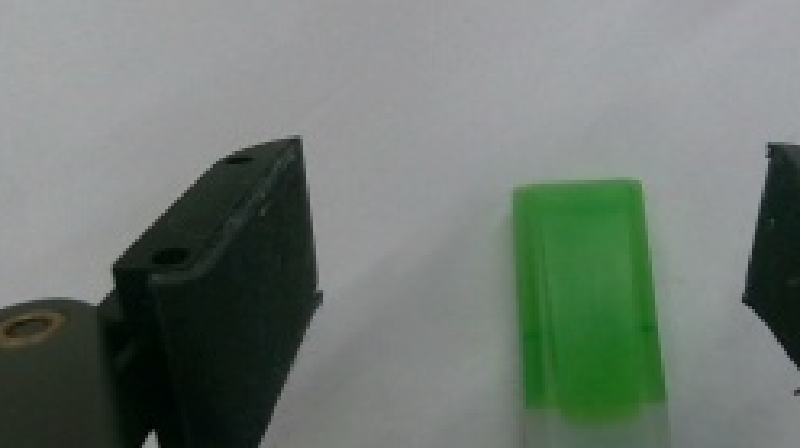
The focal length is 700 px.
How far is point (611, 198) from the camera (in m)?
0.122
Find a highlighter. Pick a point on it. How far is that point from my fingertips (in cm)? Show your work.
Where the fingertips would meet: pixel (518, 224), depth ≈ 10.8 cm
Highlighter: pixel (595, 433), depth ≈ 11.3 cm
Ahead = object depth − fingertip depth = 11.3 − 10.8 = 0.5 cm
Right of the fingertips ≈ 1.3 cm
Down from the fingertips ≈ 3.4 cm
Straight-line distance = √(ahead² + right² + down²) = √(0.5² + 1.3² + 3.4²) = 3.7 cm
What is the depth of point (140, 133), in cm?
14.0
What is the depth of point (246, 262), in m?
0.086
